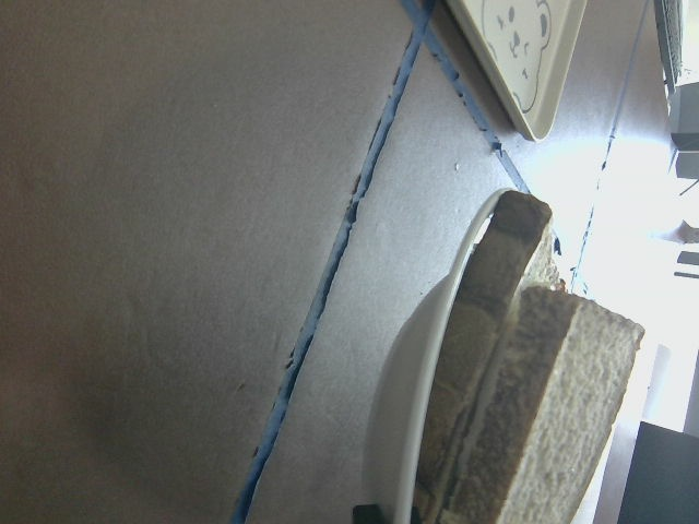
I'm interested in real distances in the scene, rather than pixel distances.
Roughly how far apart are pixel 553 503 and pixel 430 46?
9.21 inches

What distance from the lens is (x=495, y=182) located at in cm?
37.0

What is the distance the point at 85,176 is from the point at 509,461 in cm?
14.5

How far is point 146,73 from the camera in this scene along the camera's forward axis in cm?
16.2

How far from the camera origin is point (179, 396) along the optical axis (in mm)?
189

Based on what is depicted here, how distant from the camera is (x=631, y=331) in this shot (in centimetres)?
15.5

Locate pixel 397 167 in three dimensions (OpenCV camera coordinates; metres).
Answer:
(0.025, -0.053, 0.274)

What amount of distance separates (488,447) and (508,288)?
45 mm

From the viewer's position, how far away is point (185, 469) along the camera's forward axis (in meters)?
0.196

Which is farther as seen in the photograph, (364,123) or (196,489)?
(364,123)

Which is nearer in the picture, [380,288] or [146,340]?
[146,340]

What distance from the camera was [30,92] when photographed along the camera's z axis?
138mm

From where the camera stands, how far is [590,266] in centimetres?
60.7

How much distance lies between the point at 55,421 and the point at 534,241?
15.6 cm

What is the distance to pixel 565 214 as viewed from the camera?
50.6 centimetres

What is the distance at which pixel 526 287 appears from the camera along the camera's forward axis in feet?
0.490

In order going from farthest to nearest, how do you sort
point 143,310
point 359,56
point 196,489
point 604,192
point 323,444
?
1. point 604,192
2. point 323,444
3. point 359,56
4. point 196,489
5. point 143,310

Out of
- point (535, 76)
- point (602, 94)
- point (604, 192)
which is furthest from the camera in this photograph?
point (604, 192)

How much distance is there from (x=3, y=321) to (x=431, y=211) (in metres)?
0.228

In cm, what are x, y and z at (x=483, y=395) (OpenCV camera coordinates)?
(3.7, 3.6, 14.1)

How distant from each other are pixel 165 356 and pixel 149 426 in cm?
2.5

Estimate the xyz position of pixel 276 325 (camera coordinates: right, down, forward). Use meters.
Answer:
(-0.032, 0.027, 0.222)
